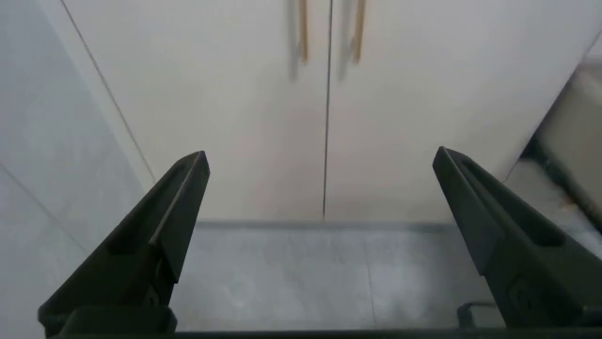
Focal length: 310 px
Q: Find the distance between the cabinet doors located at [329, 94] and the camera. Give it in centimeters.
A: 53.4 cm.
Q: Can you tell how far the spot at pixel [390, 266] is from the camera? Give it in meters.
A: 0.791 m.
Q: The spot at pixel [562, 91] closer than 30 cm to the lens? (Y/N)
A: N.
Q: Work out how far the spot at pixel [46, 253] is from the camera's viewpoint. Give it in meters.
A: 0.464 m.
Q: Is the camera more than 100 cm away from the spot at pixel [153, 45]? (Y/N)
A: N.
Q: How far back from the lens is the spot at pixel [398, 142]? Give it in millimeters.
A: 601 mm.
